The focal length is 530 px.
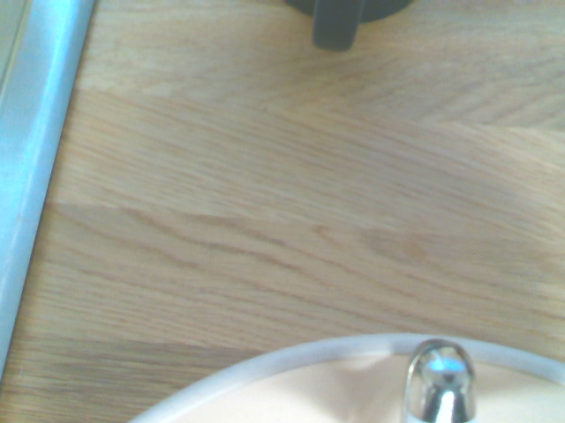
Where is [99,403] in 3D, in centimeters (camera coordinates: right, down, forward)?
(-6.4, 6.9, 18.8)

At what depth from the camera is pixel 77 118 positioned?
21.9 centimetres

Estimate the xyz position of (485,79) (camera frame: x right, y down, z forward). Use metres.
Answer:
(0.088, -0.056, 0.236)

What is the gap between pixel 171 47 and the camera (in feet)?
0.761

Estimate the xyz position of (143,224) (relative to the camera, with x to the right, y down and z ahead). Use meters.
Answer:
(-0.054, 0.007, 0.208)

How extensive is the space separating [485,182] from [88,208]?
0.159 m

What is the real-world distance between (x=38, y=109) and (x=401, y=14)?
0.526ft

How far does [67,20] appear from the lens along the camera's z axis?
0.226 metres

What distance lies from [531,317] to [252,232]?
4.37 inches

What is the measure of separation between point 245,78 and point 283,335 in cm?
10.8

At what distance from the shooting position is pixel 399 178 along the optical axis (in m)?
0.220

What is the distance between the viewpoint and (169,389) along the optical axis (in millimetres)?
191

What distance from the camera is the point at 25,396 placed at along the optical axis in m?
0.187

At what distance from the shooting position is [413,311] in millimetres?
203

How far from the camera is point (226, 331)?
19.7 centimetres

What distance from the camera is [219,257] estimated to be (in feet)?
0.675

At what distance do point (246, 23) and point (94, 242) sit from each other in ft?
0.378

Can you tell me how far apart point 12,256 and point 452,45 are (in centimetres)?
20.0
